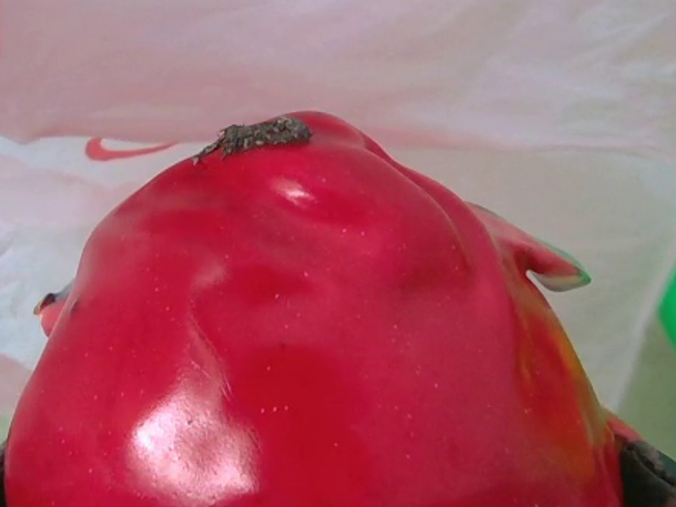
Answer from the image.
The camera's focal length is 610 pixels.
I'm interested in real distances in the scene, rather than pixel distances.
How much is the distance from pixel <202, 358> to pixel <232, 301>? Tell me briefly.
Pixel <202, 358> and pixel <232, 301> sit about 0.007 m from each other.

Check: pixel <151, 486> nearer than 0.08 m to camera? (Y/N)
Y

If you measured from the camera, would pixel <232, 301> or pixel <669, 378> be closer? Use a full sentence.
In the comparison between pixel <232, 301> and pixel <669, 378>, the closer to the camera is pixel <232, 301>.

